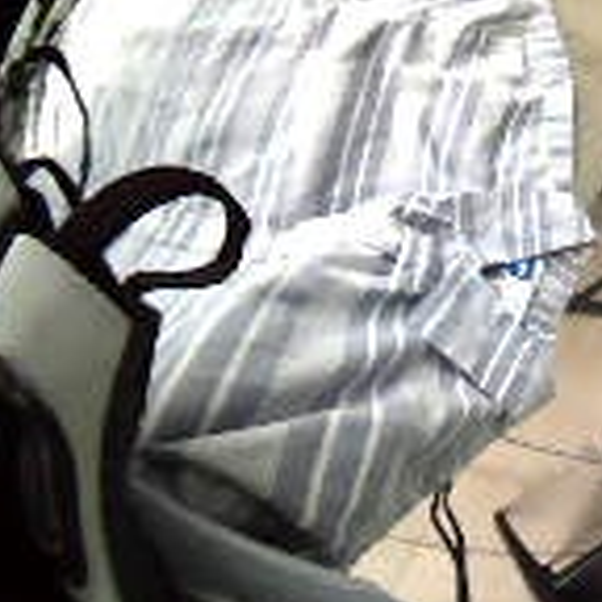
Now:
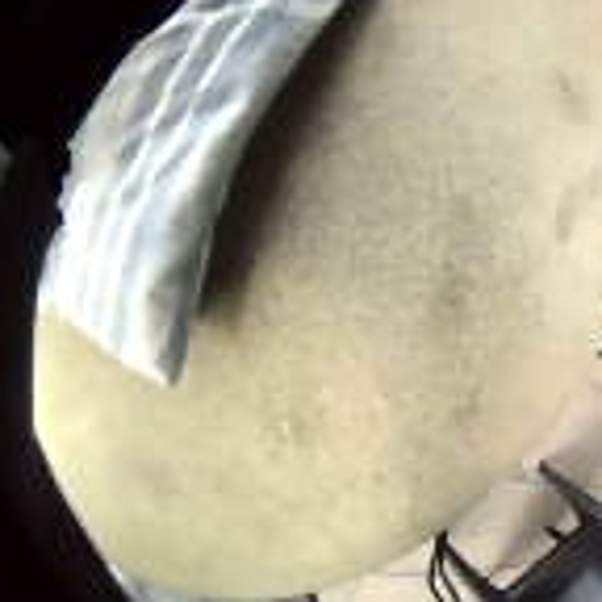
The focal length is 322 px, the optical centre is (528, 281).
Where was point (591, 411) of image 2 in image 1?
out of view
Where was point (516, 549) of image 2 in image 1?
[582, 536]
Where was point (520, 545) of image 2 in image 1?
[588, 532]
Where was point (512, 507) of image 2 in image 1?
[582, 490]
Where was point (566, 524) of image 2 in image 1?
out of view
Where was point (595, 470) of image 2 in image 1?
out of view
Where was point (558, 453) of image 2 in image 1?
out of view
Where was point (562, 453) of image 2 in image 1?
out of view
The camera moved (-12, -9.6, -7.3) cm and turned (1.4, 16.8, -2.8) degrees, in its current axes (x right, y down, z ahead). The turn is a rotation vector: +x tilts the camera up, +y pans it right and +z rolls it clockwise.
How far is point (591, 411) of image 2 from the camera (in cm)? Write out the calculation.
Match in image 1: out of view, so can't triangulate
Depth by eye ≈ 163.9 cm
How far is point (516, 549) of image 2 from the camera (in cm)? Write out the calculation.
Match in image 1: (582, 536)
Lens distortion: too large to triangulate
Depth by eye ≈ 142.1 cm
